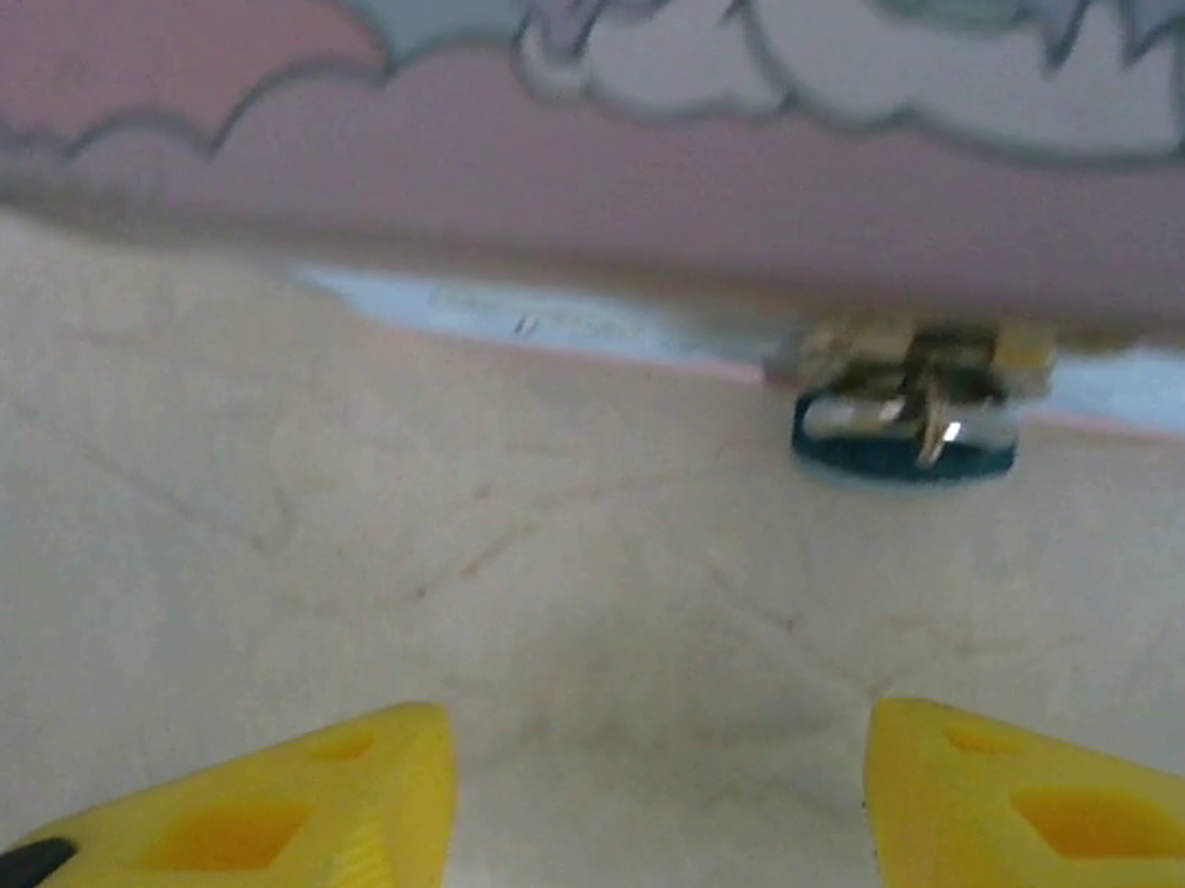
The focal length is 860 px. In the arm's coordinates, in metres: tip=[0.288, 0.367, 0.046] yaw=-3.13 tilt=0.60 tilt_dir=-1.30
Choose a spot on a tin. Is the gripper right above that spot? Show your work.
Tin: pixel (612, 114)
Where the gripper would land: (693, 689)
Error right in the picture ≈ 0.006 m (measured in the arm's xy plane; from this camera angle, the point appears left of the landing spot)
Error up in the picture ≈ 0.050 m
Picture right, in the arm's axes = (cos(yaw), sin(yaw)) = (cos(-3.13), sin(-3.13)) = (-1.000, -0.012)
Picture up, in the arm's axes = (-sin(yaw), cos(yaw)) = (0.012, -1.000)
Move = error right · picture right + error up · picture up = 0.006 · (-1.000, -0.012) + 0.050 · (0.012, -1.000) = (-0.005, -0.050) m
New position = tip + move = (0.288, 0.367) + (-0.005, -0.050) = (0.283, 0.317) m
Length of the move = √((-0.005)² + (-0.050)²) = 0.050 m
Lined up (within 0.02 m)? 0.050 ≥ 0.02, so no
